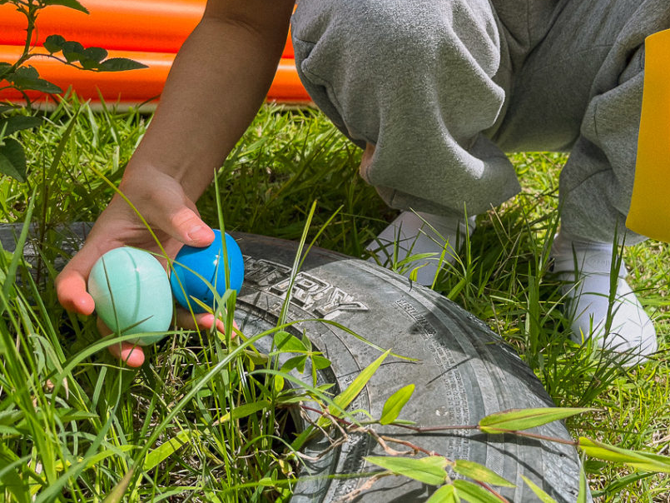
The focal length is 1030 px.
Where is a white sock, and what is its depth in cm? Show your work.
Pixel: (598, 301)
Edge pixels: (558, 236), (642, 361)
Apparent span = √((642 − 558)² + (361 − 236)²) = 151 px
Physical span ≈ 11.4 cm
Depth = focal length × physical span ÷ apparent span = 1030 × 11.4 ÷ 151 = 77.8 cm
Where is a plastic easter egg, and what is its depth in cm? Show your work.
Pixel: (131, 293)
Edge pixels: (108, 251), (158, 340)
Apparent span = √((158 − 108)² + (340 − 251)²) = 102 px
Physical span ≈ 5.8 cm
Depth = focal length × physical span ÷ apparent span = 1030 × 5.8 ÷ 102 = 58.6 cm
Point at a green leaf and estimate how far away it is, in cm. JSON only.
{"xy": [642, 460], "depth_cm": 49.6}
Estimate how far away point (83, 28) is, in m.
1.020
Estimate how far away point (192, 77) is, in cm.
68.6
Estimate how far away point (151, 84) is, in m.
1.029
